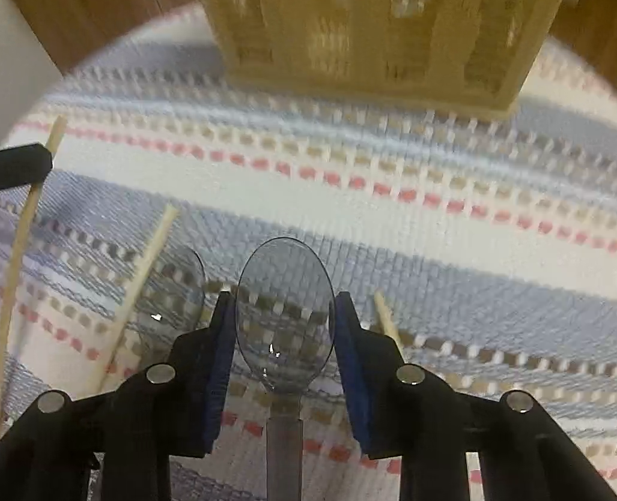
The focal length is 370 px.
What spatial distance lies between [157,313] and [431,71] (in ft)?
0.605

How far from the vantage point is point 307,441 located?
143 mm

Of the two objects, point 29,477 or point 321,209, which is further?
point 321,209

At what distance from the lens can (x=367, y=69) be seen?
6.93 inches

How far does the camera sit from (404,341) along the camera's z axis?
155 mm

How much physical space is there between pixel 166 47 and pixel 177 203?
0.466ft

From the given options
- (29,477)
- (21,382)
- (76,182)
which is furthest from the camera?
(76,182)

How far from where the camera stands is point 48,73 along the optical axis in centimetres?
47.9

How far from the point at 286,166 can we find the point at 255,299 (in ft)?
0.234

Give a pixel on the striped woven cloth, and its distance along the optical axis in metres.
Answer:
(498, 210), 0.171 metres

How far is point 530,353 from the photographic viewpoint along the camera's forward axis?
146 mm

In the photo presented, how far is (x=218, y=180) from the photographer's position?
190mm

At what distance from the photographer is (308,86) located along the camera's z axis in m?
0.200

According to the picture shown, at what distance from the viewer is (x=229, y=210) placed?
183mm

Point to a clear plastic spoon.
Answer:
[285,306]

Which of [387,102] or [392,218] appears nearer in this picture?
[392,218]

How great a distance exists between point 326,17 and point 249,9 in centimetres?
4.0

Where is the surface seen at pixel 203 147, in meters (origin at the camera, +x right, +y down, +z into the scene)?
(-0.060, -0.058, 0.199)

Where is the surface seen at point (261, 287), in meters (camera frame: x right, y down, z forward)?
(-0.021, 0.017, 0.168)
